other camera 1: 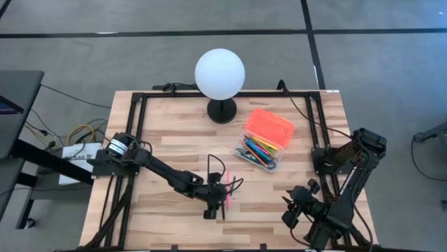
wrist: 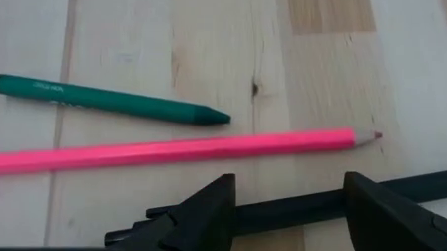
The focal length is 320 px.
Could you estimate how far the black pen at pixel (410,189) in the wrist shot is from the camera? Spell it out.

ten centimetres

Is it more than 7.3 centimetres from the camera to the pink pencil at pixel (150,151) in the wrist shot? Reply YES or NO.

YES

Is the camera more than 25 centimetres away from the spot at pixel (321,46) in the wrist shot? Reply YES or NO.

NO

